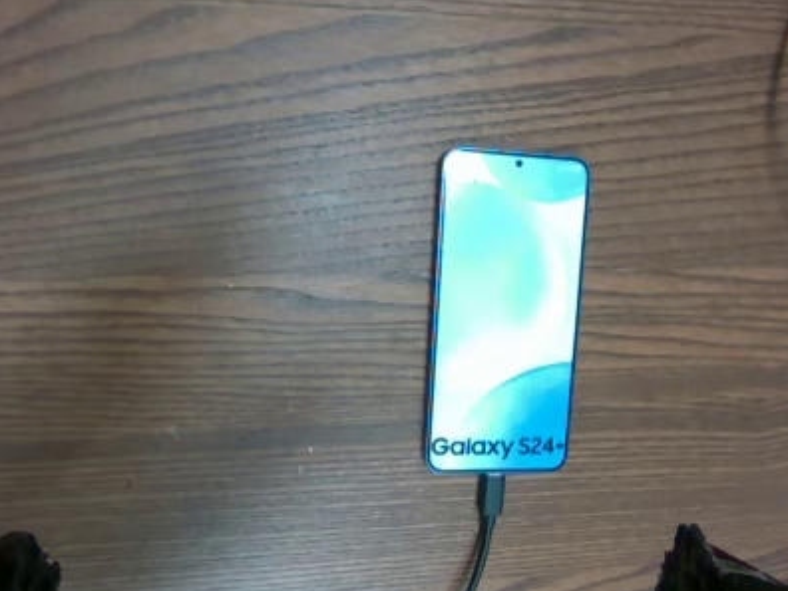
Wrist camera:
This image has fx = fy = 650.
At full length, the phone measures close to 6.2 in.
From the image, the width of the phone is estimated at 3.0 in.
